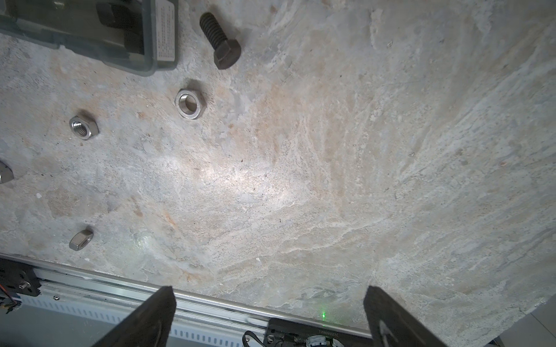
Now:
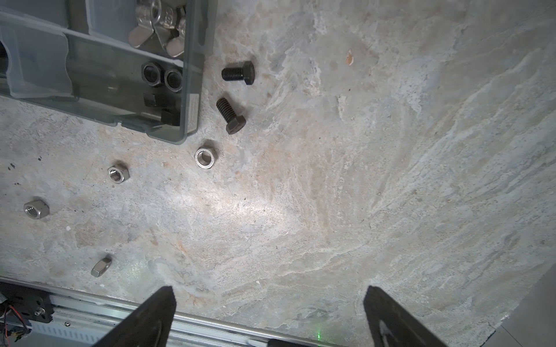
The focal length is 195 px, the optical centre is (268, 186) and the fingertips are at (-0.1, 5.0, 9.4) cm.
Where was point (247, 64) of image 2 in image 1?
out of view
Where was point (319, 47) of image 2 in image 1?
out of view
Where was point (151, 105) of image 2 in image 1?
[109, 21]
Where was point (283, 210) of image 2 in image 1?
[289, 175]
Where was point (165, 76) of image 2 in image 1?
out of view
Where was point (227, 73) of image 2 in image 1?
out of view
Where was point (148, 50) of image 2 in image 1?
out of view
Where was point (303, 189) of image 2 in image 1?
[315, 149]
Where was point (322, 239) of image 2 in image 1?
[335, 212]
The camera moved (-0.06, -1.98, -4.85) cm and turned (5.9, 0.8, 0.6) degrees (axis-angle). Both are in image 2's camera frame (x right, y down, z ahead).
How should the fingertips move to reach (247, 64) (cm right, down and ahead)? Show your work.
Same point in image 1: out of view, so can't triangulate
Estimated depth ≈ 19.1 cm
Right of the camera ≈ -2.0 cm
Down from the camera ≈ -11.2 cm
Offset = (right, down, depth) - fingertips = (-2.0, -11.2, 19.1) - (-0.1, 5.0, 9.4) = (-1.9, -16.2, 9.7) cm
Would closing now pinch that exact spot? no
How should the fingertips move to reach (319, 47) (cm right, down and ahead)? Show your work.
Same point in image 1: out of view, so can't triangulate
Estimated depth ≈ 19.5 cm
Right of the camera ≈ 5.1 cm
Down from the camera ≈ -13.1 cm
Offset = (right, down, depth) - fingertips = (5.1, -13.1, 19.5) - (-0.1, 5.0, 9.4) = (5.2, -18.1, 10.1) cm
Would closing now pinch that exact spot? no
